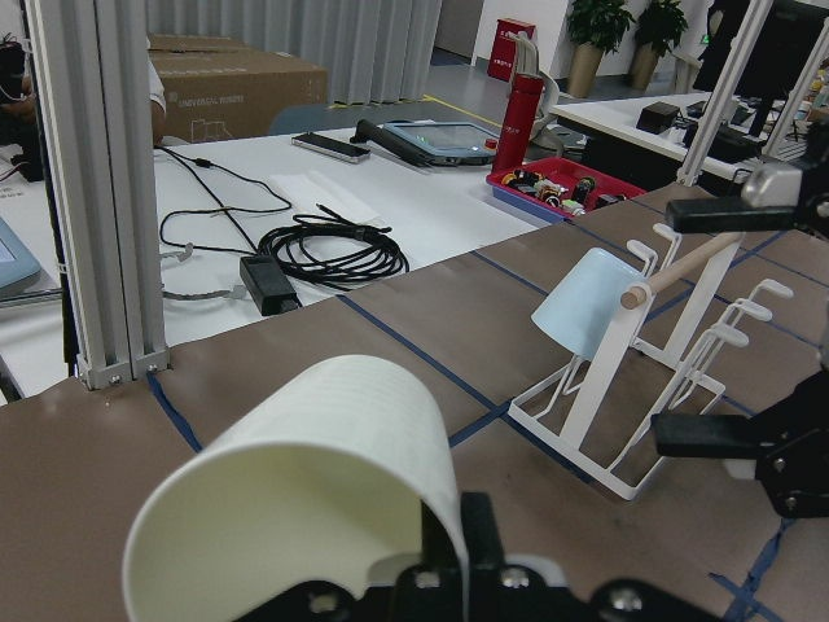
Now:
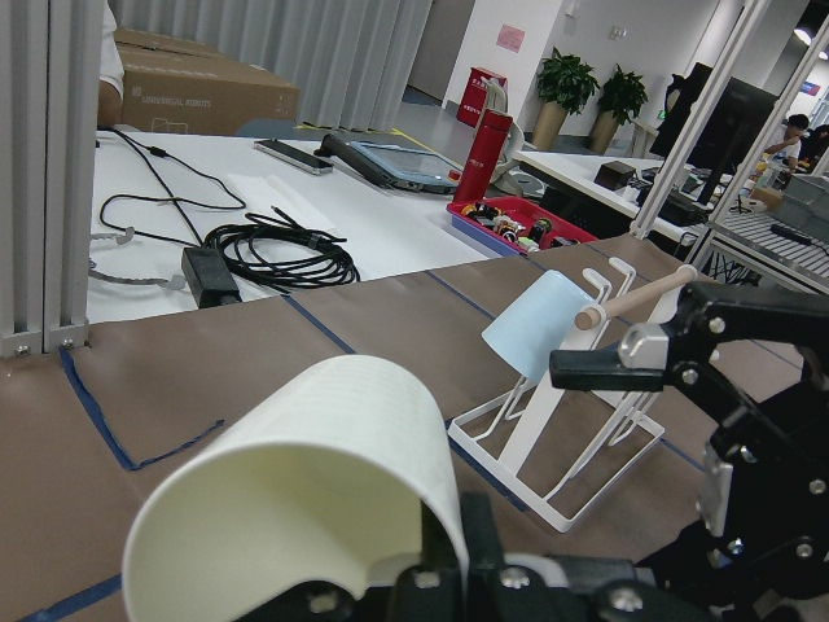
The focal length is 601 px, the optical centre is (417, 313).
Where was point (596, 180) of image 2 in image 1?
[638, 126]
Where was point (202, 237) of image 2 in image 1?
[256, 244]
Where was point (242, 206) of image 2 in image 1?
[289, 207]
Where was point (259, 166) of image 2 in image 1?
[299, 163]
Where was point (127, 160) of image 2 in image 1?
[177, 175]
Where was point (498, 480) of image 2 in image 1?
[561, 455]
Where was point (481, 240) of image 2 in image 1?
[524, 208]
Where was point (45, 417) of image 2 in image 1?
[145, 440]
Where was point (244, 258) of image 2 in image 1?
[296, 259]
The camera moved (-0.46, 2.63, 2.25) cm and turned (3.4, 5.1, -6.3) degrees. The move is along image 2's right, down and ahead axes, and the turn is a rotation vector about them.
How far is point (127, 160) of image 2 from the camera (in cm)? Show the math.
In image 1: (177, 175)
Lens distortion: small
Corrected for the turn = (177, 175) rotated by (-3.4, -5.1, 6.3) degrees = (132, 178)
Parallax in y = 178 − 160 = 18 px
Pixels from centre = 178 − 313 = -135 px
Depth = (focal length × move down − pixels from centre × move ahead) / parallax = (601 × 2.63 − (-135) × 2.25) / 18 = (1580.63 − (-303.75)) / 18 = 1884.38 / 18 = 104.7 cm
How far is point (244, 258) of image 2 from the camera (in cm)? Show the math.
In image 1: (296, 259)
Lens distortion: small
Corrected for the turn = (296, 259) rotated by (-3.4, -5.1, 6.3) degrees = (245, 278)
Parallax in y = 278 − 258 = 20 px
Pixels from centre = 278 − 313 = -35 px
Depth = (focal length × move down − pixels from centre × move ahead) / parallax = (601 × 2.63 − (-35) × 2.25) / 20 = (1580.63 − (-78.75)) / 20 = 1659.38 / 20 = 83.0 cm
